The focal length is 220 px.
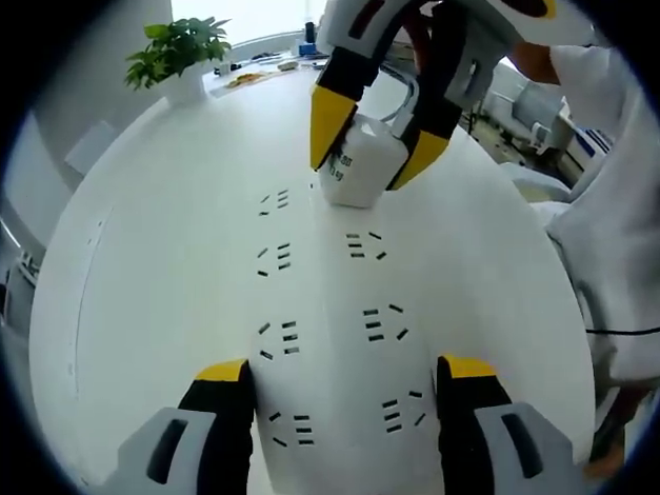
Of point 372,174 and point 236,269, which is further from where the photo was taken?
point 236,269

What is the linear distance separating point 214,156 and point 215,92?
0.489m

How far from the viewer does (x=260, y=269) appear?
0.400ft

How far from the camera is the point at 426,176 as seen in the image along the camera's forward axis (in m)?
0.197

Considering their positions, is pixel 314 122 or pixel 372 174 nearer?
pixel 314 122

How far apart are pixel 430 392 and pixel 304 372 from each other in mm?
59

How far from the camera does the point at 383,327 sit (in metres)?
0.099

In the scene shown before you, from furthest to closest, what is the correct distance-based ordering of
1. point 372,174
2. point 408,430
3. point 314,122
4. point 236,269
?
point 236,269 > point 372,174 > point 314,122 > point 408,430

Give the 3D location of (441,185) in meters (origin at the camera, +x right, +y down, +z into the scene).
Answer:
(0.107, -0.060, 0.190)

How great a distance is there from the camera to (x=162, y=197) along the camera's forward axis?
0.214m

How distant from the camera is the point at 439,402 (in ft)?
0.233

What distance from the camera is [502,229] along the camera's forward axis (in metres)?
0.159

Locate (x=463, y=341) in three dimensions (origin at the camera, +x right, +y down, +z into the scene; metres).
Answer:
(0.085, 0.059, 0.114)

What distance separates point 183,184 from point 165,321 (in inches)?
6.59

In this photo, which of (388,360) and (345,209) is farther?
(345,209)

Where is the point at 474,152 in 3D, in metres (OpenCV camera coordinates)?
(0.186, -0.128, 0.227)

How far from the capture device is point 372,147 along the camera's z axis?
10.3 centimetres

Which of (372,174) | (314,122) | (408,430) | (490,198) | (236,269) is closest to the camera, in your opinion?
(408,430)

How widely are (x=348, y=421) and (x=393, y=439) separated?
2.2 centimetres

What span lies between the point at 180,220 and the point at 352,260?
0.593 feet

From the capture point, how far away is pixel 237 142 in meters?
0.258

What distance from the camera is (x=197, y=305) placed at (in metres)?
0.138

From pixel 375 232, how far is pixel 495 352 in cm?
11.7
